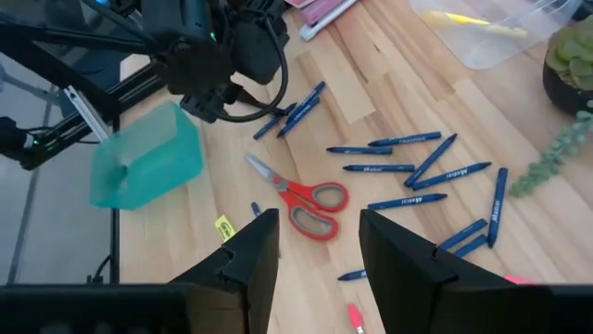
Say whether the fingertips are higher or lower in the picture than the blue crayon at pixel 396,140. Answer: The fingertips are lower in the picture.
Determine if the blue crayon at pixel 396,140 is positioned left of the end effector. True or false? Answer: False
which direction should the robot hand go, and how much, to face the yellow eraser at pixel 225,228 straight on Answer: Slide 107 millimetres left and 172 millimetres down.
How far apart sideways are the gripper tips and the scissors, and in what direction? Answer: 32 millimetres right or so.
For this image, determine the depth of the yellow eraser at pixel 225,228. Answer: That's 425 millimetres.
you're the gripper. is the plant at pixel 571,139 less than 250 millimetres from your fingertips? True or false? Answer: False
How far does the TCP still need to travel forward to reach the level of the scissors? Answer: Around 259 millimetres to go.
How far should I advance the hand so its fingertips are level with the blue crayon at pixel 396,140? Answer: Around 275 millimetres forward.
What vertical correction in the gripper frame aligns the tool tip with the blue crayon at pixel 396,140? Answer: Go 44 millimetres down.
